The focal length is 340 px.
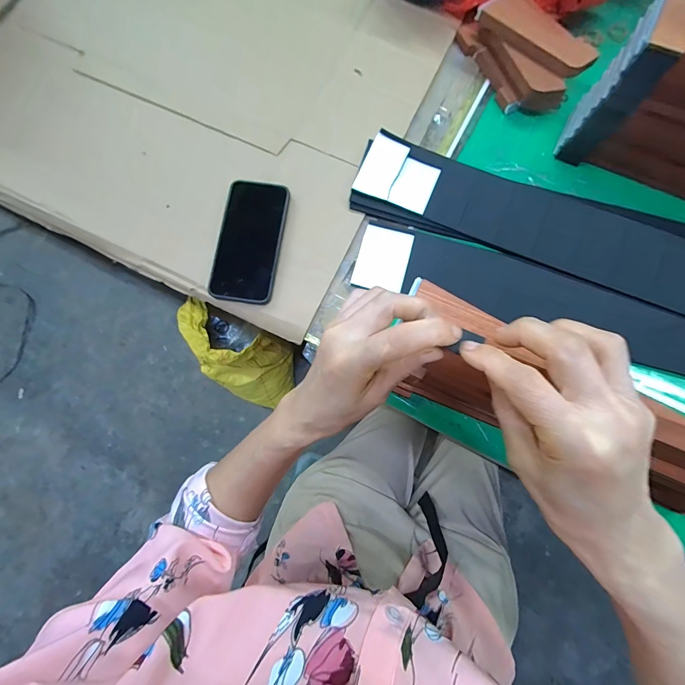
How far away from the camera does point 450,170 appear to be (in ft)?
1.484

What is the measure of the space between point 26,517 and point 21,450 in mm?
204

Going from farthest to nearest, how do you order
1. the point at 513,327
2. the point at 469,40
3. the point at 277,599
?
the point at 469,40 → the point at 277,599 → the point at 513,327

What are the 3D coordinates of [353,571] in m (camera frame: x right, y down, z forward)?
(0.012, 0.258, 0.382)

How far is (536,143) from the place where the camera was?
48.4 cm

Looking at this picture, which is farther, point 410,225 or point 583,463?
point 410,225

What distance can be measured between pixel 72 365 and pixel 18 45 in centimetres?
91.7

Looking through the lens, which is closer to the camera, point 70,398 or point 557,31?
point 557,31

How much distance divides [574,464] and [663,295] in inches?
15.66

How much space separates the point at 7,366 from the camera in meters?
1.123

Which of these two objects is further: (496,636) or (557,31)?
(557,31)

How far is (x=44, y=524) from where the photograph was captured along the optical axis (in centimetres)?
101.6

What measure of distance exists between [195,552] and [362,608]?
13.7 centimetres

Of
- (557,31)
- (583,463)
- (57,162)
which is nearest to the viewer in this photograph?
(583,463)

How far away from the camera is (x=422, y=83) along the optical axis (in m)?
0.504

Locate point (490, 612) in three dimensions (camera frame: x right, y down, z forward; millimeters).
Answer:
(178, 325, 409)

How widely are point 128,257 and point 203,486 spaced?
324mm

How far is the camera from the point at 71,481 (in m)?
1.036

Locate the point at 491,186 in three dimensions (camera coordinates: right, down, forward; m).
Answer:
(0.196, -0.205, 0.447)

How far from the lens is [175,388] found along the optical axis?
110.8 cm

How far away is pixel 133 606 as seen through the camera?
209 mm

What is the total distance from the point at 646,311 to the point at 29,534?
155.0cm

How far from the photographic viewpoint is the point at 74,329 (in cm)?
115.6
